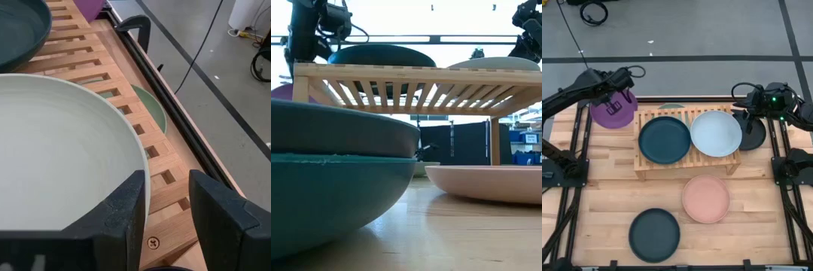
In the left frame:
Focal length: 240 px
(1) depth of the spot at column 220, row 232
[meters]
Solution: 0.07 m.
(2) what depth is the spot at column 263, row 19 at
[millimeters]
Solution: It's about 2570 mm away.
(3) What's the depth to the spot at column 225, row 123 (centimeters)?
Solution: 169 cm, roughly.
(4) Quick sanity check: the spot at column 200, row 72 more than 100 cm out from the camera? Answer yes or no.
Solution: yes
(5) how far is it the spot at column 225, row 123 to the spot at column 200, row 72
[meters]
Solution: Close to 0.58 m.
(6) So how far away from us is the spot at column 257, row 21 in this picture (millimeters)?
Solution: Close to 2569 mm.
